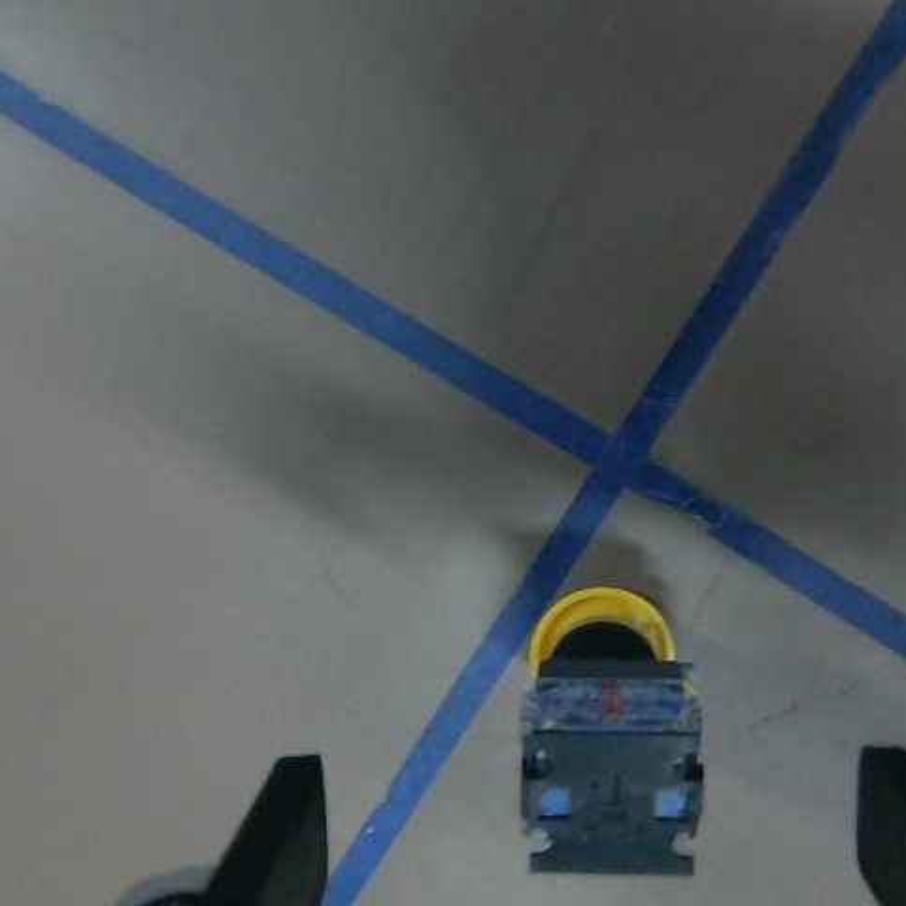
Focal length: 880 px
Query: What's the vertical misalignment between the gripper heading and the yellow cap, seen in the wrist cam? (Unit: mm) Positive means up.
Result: +9
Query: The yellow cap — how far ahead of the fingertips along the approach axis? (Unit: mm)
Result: 78
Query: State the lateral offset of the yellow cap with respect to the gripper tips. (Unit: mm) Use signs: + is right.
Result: +8
